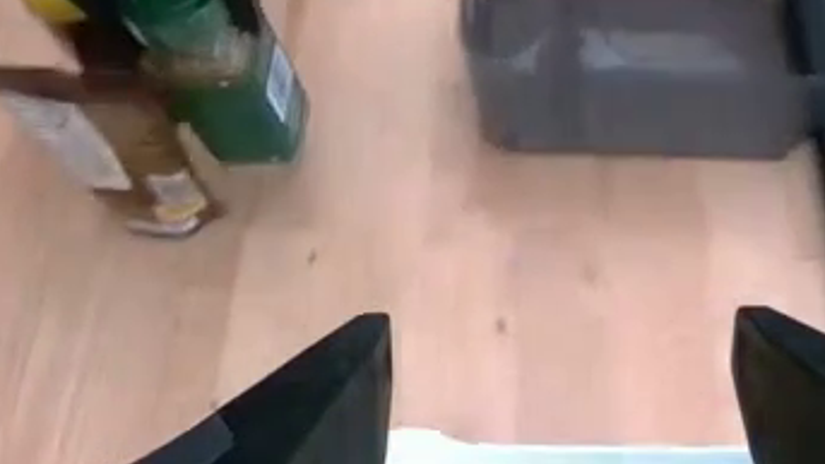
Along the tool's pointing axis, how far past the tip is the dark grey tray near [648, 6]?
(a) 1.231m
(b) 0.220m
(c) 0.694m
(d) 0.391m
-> (d) 0.391m
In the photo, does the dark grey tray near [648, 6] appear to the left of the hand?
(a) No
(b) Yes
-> (a) No
